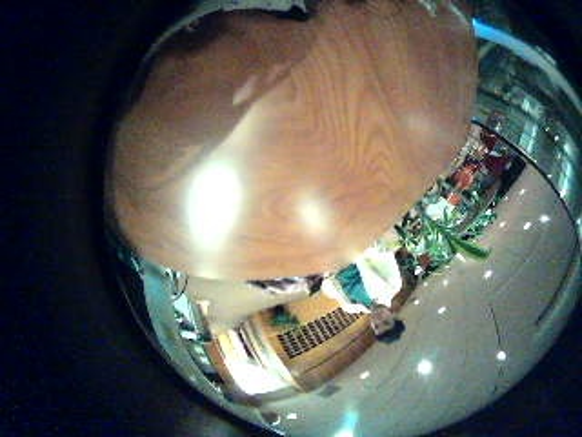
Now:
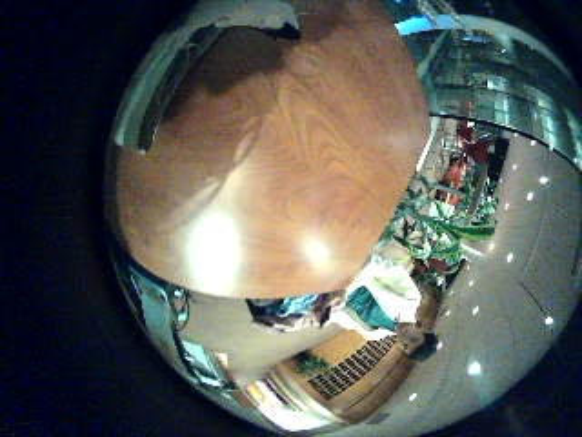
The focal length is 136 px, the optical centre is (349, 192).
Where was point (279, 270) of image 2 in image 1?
[297, 259]
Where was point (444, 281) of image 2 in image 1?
[423, 272]
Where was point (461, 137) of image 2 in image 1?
[483, 144]
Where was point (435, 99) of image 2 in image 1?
[475, 102]
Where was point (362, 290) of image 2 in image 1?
[353, 266]
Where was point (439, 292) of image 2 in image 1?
[414, 280]
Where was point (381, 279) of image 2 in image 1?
[371, 261]
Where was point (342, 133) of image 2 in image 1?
[398, 144]
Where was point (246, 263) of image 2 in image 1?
[270, 256]
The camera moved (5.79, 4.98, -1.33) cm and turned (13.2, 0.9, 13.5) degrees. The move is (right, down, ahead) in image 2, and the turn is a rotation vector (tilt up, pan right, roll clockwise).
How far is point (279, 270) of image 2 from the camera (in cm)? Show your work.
In image 1: (297, 259)
Lens distortion: too large to triangulate
Estimated depth ≈ 18.8 cm
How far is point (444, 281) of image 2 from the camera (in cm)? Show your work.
In image 1: (423, 272)
Lens distortion: too large to triangulate
Estimated depth ≈ 423.4 cm
